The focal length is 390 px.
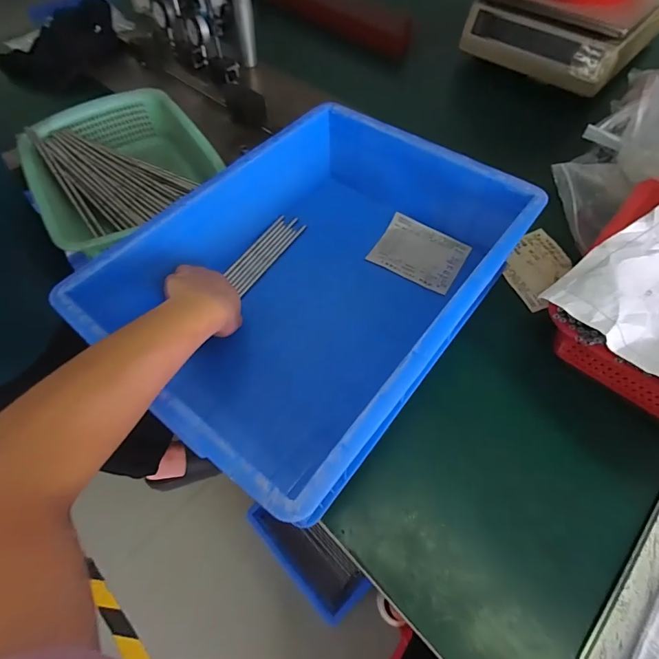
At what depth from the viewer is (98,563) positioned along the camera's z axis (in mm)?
942

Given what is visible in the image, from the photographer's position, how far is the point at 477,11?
0.67 meters

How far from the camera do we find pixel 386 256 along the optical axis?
1.627 ft

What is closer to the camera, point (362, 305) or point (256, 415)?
point (256, 415)

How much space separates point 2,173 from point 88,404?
1.566 ft

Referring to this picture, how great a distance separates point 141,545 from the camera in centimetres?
97.4

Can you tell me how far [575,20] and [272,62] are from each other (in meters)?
0.66

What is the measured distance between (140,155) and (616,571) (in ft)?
2.61

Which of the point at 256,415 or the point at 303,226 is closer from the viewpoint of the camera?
the point at 256,415

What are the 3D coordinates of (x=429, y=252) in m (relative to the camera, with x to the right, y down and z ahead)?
(0.128, -0.098, 0.496)

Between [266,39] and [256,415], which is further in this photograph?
[266,39]

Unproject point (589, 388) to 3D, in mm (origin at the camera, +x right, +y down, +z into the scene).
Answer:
(279, 63, 415)

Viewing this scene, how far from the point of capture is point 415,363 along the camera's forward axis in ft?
1.02

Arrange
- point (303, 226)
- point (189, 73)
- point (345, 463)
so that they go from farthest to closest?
1. point (189, 73)
2. point (303, 226)
3. point (345, 463)

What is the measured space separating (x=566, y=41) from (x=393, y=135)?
0.42 metres

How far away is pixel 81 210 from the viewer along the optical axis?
1.697 feet

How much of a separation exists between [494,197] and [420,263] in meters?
0.11

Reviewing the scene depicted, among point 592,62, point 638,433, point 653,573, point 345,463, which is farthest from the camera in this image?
point 592,62

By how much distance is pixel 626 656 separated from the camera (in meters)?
0.29

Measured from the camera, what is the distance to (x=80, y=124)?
57.3 cm

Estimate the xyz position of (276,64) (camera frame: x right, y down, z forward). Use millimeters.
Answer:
(-130, -655, 957)

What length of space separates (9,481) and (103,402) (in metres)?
0.05

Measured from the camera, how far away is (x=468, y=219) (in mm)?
486
